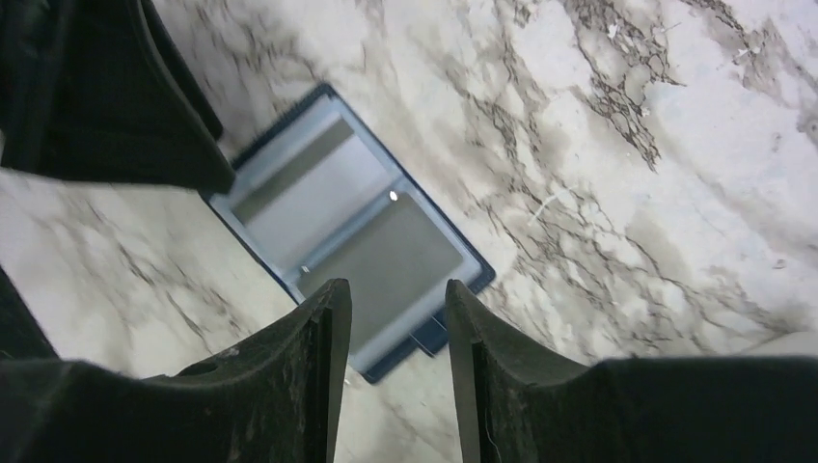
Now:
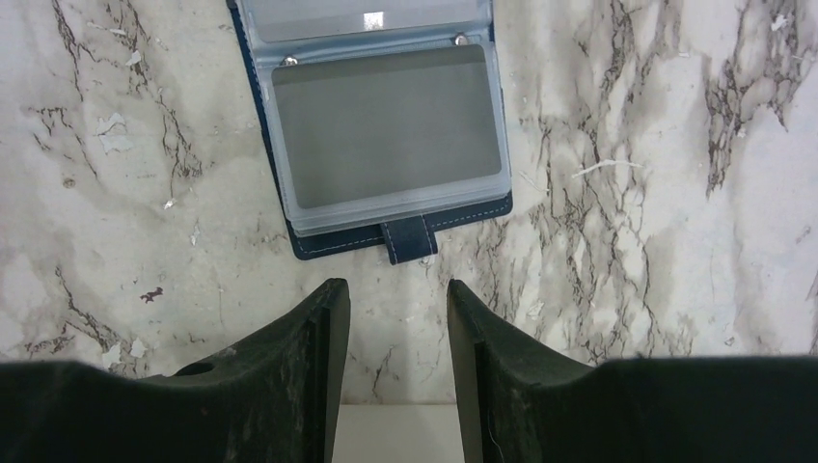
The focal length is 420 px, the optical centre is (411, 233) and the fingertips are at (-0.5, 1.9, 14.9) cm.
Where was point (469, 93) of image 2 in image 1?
[419, 221]
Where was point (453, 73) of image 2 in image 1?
[403, 216]
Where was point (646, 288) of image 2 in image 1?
[655, 266]
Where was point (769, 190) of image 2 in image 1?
[708, 132]
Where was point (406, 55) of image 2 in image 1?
[367, 225]
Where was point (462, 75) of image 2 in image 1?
[408, 215]
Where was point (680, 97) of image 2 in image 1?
[573, 124]
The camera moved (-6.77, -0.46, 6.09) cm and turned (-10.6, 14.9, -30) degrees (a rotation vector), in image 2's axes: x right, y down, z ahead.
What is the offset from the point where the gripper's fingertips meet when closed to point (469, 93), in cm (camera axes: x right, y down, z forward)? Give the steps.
In image 1: (419, 221)
Lens distortion: small
With the camera's turn undone = (419, 221) rotated by (10.6, -14.9, 30) degrees = (338, 121)
Disparity in x = 338 - 469 = -131 px
Pixels from centre = 338 - 411 = -73 px
Depth = (focal length × move right - pixels from centre × move ahead) / disparity = (420 × (-6.77) - (-73) × 6.09) / (-131) = (-2843.4 - (-444.57)) / (-131) = -2398.83 / (-131) = 18.3 cm
Right of the camera = (x - centre x) × depth / focal length = (469 - 411) × 18.3 / 420 = 2.5 cm
Down from the camera = (y - centre y) × depth / focal length = (93 - 233) × 18.3 / 420 = -6.1 cm
From the fingertips = (right, down, depth) - fingertips = (2.5, -6.1, 18.3) - (-0.5, 1.9, 14.9) = (3.0, -8.0, 3.4) cm
If I closed now, would that point be between the fingertips? no
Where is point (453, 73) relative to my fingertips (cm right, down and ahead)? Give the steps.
In image 1: (403, 216)
Lens distortion: small
With the camera's turn undone = (403, 216) rotated by (10.6, -14.9, 30) degrees = (325, 107)
Disparity in x = 325 - 453 = -128 px
Pixels from centre = 325 - 411 = -86 px
Depth = (focal length × move right - pixels from centre × move ahead) / disparity = (420 × (-6.77) - (-86) × 6.09) / (-128) = (-2843.4 - (-523.74)) / (-128) = -2319.66 / (-128) = 18.1 cm
Right of the camera = (x - centre x) × depth / focal length = (453 - 411) × 18.1 / 420 = 1.8 cm
Down from the camera = (y - centre y) × depth / focal length = (73 - 233) × 18.1 / 420 = -6.9 cm
From the fingertips = (right, down, depth) - fingertips = (1.8, -6.9, 18.1) - (-0.5, 1.9, 14.9) = (2.3, -8.8, 3.2) cm
If I closed now, would that point be between the fingertips? no
